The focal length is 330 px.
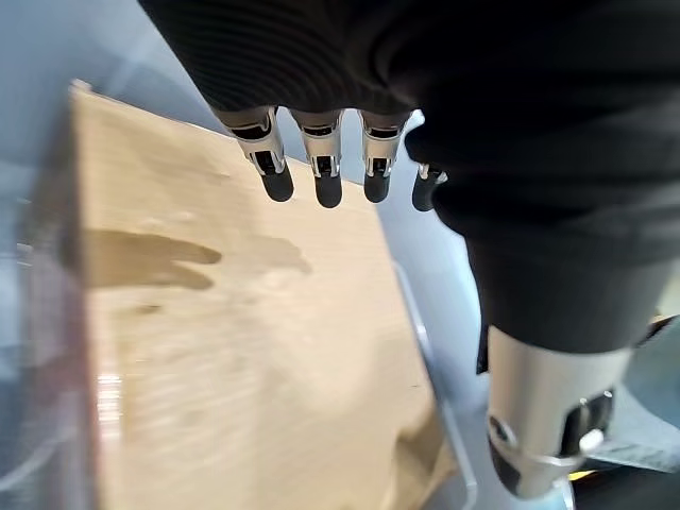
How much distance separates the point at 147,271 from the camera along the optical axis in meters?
0.165

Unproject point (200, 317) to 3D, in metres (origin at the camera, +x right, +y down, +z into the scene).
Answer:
(-0.078, 0.023, 0.176)

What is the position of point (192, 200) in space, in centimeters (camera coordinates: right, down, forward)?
(-9.2, -4.4, 19.8)

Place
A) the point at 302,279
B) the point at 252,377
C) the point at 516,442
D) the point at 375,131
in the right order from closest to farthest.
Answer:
the point at 516,442, the point at 375,131, the point at 252,377, the point at 302,279

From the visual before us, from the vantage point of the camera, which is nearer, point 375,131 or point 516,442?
point 516,442

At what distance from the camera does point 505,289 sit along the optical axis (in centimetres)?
6.0

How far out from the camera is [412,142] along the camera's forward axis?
6.5 cm

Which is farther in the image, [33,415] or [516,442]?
[33,415]

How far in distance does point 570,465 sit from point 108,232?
0.194m

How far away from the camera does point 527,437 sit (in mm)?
71

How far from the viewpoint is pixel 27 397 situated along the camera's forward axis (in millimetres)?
160

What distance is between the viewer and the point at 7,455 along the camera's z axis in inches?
6.09

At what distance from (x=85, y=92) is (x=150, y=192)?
60 mm

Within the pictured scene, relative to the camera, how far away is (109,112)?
0.588ft

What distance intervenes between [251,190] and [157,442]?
16.0cm

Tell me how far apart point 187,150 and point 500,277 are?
20.9cm

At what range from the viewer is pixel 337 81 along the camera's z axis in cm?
7.4

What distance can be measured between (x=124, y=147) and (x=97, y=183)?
0.094ft

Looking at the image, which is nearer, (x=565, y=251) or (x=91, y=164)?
(x=565, y=251)

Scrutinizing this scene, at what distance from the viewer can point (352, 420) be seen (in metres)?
0.222

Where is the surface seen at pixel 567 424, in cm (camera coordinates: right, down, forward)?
(4.3, 3.0, 6.6)

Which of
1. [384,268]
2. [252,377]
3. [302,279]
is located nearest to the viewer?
[252,377]

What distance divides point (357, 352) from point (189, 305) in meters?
0.126
